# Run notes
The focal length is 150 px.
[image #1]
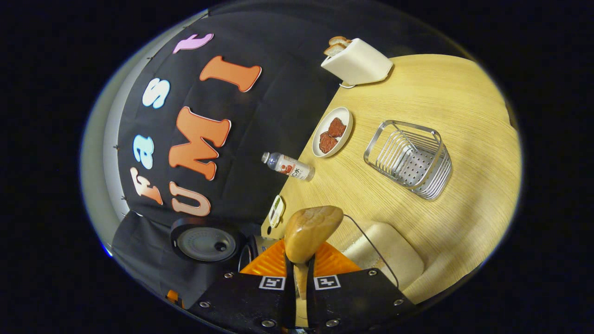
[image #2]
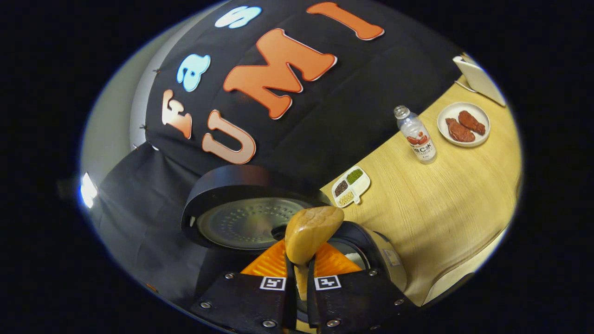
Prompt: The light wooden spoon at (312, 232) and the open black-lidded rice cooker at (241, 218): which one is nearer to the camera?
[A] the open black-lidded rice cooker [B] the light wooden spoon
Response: [B]

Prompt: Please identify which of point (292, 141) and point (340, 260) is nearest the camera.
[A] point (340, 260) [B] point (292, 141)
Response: [A]

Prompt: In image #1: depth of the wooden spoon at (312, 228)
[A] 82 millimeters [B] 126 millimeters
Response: [A]

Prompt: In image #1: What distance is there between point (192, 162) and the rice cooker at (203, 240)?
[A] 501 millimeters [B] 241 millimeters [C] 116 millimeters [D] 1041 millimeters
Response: [A]

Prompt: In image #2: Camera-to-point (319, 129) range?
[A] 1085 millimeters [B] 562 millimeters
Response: [B]

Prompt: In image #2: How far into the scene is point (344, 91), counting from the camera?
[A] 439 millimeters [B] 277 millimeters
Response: [A]

